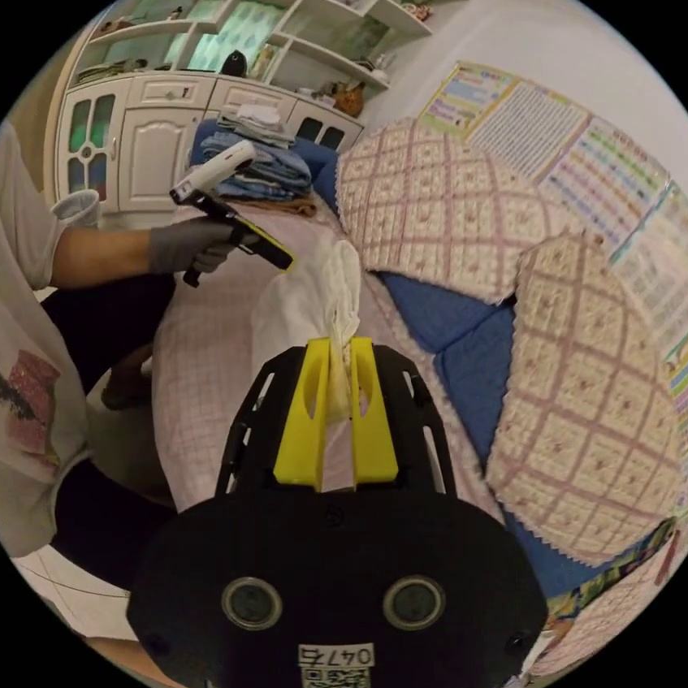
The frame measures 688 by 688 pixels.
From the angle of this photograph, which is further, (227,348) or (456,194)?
(456,194)

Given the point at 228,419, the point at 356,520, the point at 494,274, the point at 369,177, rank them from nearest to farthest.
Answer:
the point at 356,520 < the point at 228,419 < the point at 494,274 < the point at 369,177

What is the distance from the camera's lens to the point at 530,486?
0.38 m

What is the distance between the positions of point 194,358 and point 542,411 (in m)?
0.76

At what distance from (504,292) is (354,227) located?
0.56 meters

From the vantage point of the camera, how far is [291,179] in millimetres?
713

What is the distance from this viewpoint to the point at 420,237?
0.63 meters

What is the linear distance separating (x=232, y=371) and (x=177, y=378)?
10.5 cm

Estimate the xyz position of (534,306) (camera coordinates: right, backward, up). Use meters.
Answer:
(0.492, -0.460, 0.096)

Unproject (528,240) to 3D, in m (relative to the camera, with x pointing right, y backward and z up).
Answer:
(0.507, -0.464, 0.286)

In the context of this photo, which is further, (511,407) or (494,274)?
(494,274)

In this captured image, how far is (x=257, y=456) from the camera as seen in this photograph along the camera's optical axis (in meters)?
0.06

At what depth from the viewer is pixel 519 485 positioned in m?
0.40

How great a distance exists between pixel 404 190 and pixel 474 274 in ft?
1.29

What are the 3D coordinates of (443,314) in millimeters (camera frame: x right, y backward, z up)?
(283, -611, 84)

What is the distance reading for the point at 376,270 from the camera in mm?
726

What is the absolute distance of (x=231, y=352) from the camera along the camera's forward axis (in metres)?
0.42

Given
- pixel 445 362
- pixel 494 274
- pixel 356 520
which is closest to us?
pixel 356 520

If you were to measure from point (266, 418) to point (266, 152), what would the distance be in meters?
0.93

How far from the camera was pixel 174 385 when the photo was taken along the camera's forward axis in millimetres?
336

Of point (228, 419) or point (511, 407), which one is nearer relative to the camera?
point (228, 419)

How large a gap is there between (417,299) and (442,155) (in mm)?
557

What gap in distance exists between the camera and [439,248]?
59.6cm
